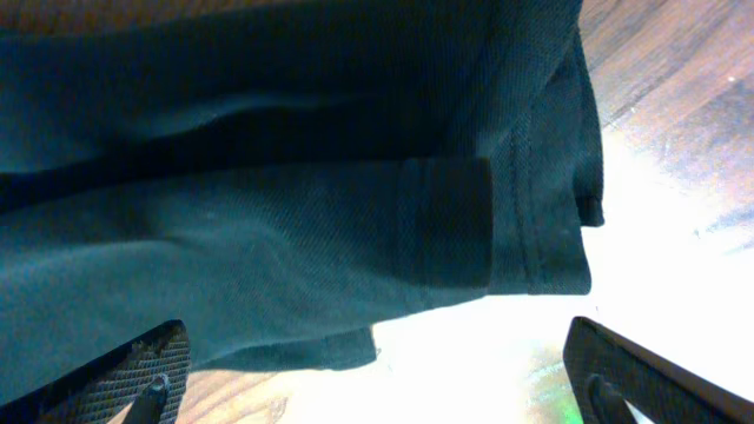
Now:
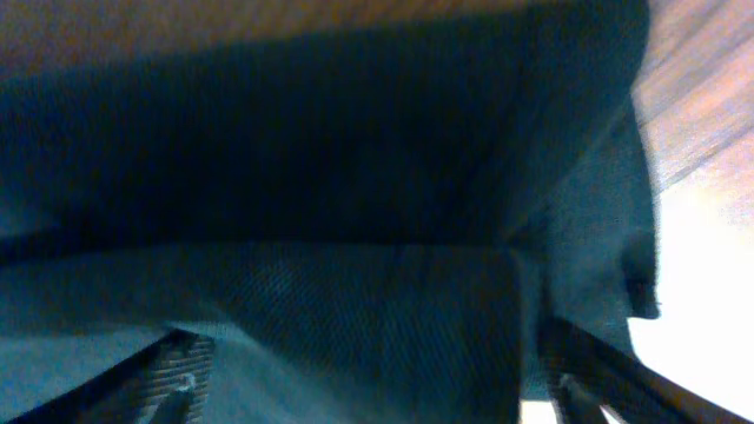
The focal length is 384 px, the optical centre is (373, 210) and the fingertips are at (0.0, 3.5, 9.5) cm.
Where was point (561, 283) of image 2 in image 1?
[526, 200]
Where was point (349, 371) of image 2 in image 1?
[373, 242]
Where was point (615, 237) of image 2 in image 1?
[568, 162]
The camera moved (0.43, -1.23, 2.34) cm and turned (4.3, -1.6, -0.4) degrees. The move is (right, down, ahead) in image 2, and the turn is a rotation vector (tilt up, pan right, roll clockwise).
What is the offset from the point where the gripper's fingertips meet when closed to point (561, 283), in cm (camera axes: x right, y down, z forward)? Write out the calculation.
In image 1: (526, 200)
Lens distortion: small
Without the rotation = (526, 200) rotated by (-4.3, 1.6, 0.4) degrees = (539, 230)
Disparity in y = 230 - 283 = -53 px
Pixels from centre = 230 - 210 = 20 px
Depth = (focal length * move down - pixels from centre * move ahead) / disparity = (384 * (-1.23) - 20 * 2.34) / (-53) = (-472.32 - 46.8) / (-53) = -519.12 / (-53) = 9.8 cm
Right of the camera = (x - centre x) * depth / focal length = (561 - 373) * 9.8 / 384 = 4.8 cm
Down from the camera = (y - centre y) * depth / focal length = (283 - 210) * 9.8 / 384 = 1.9 cm
From the fingertips = (right, down, depth) - fingertips = (4.8, 1.9, 9.8) - (0.0, 3.5, 9.5) = (4.8, -1.6, 0.3) cm
Between the fingers? maybe
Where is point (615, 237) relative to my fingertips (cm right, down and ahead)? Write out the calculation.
In image 1: (568, 162)
Lens distortion: small
Without the rotation = (568, 162) rotated by (-4.3, 1.6, 0.4) degrees = (581, 192)
Disparity in y = 192 - 237 = -45 px
Pixels from centre = 192 - 210 = -18 px
Depth = (focal length * move down - pixels from centre * move ahead) / disparity = (384 * (-1.23) - (-18) * 2.34) / (-45) = (-472.32 - (-42.12)) / (-45) = -430.2 / (-45) = 9.6 cm
Right of the camera = (x - centre x) * depth / focal length = (615 - 373) * 9.6 / 384 = 6.0 cm
Down from the camera = (y - centre y) * depth / focal length = (237 - 210) * 9.6 / 384 = 0.7 cm
From the fingertips = (right, down, depth) - fingertips = (6.0, 0.7, 9.6) - (0.0, 3.5, 9.5) = (6.0, -2.8, 0.1) cm
Between the fingers? no
